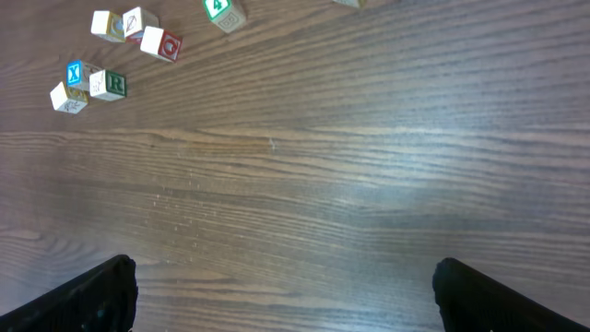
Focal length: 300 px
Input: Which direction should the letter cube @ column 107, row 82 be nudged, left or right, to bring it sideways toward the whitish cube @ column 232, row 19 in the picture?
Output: Right.
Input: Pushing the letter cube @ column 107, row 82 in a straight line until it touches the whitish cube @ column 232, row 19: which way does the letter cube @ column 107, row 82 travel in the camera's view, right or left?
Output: Right.
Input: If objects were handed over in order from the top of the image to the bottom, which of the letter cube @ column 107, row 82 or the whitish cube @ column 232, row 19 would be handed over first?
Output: The whitish cube.
